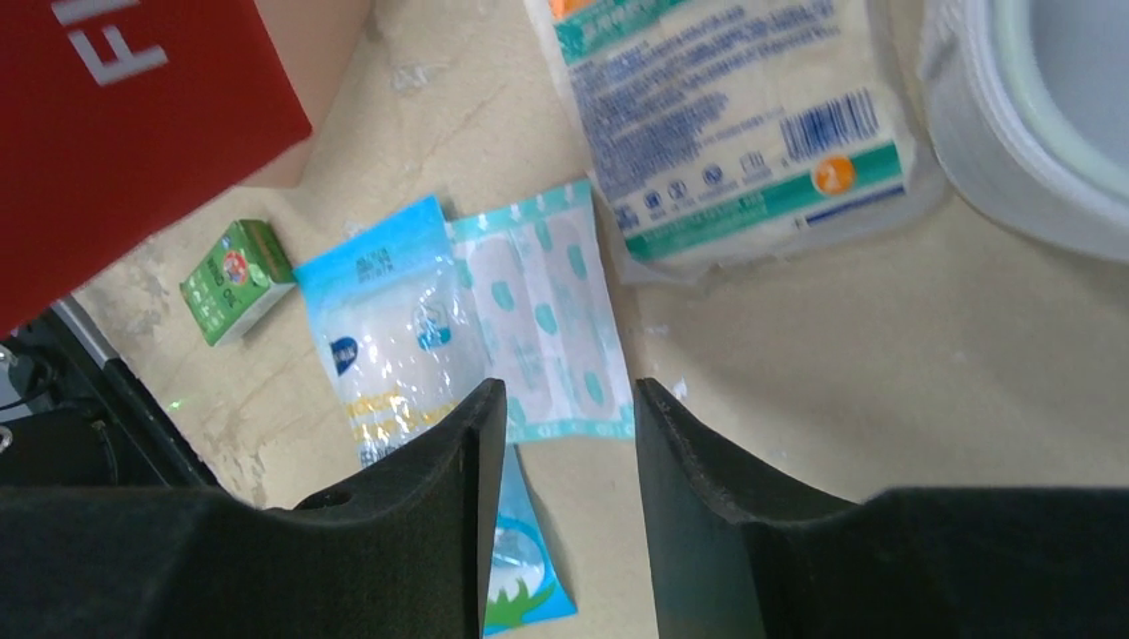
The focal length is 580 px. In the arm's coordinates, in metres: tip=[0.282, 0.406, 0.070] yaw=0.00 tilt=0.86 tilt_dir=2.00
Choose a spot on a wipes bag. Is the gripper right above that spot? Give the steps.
Wipes bag: pixel (735, 96)
Where the gripper would land: (642, 352)
Error right in the image: about 0.033 m
Error up in the image: about 0.077 m
Image right, in the arm's axes = (cos(yaw), sin(yaw)) = (cos(0.00), sin(0.00)) = (1.000, 0.000)
Image up, in the arm's axes = (-sin(yaw), cos(yaw)) = (0.000, 1.000)
Move = error right * image right + error up * image up = 0.033 * (1.000, 0.000) + 0.077 * (0.000, 1.000) = (0.033, 0.077) m
New position = tip + move = (0.282, 0.406) + (0.033, 0.077) = (0.315, 0.483) m
Length of the move = sqrt(0.033^2 + 0.077^2) = 0.084 m
Lined up (within 0.02 m)? 0.084 >= 0.02, so no
